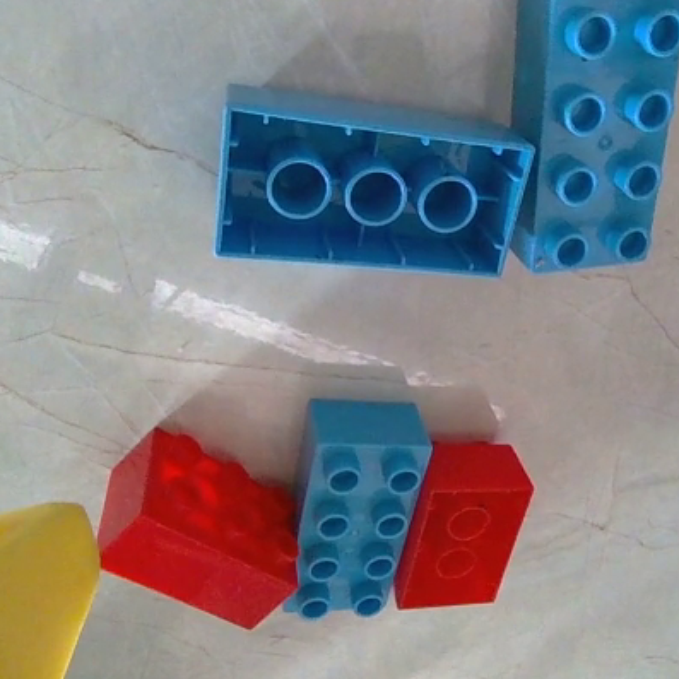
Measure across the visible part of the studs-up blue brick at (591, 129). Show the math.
Physical size: about 3.5 cm
Edges: (511, 125), (666, 134)
Size in pixels = sqrt((666 - 511)^2 + (134 - 125)^2) = 155 px
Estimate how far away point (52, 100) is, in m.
0.137
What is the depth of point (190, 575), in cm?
16.3
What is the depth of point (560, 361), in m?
0.202
